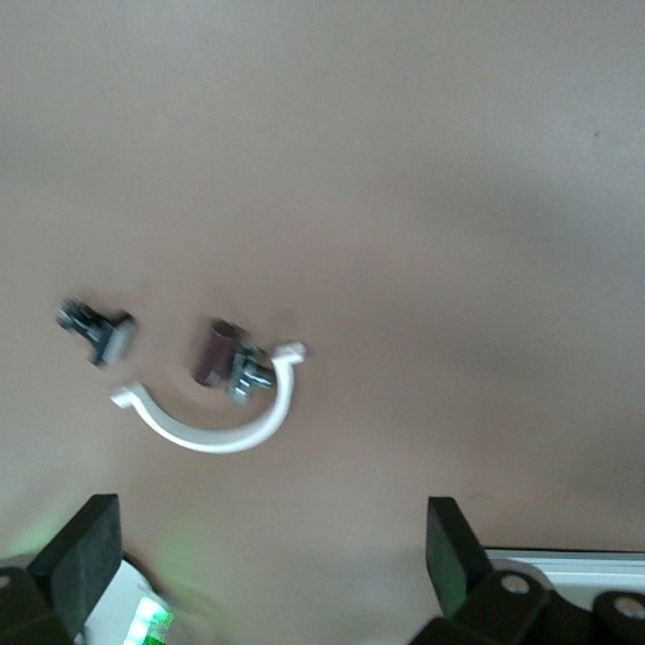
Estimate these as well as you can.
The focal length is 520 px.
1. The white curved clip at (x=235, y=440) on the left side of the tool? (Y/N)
Y
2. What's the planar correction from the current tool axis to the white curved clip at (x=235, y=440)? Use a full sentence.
To center the white curved clip at (x=235, y=440) on the tool axis, the gripper moves 6.4 cm left and 8.7 cm down.
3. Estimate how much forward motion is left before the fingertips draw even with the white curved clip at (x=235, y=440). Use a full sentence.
The gripper's remaining advance to be level with the white curved clip at (x=235, y=440) is 37.3 cm.
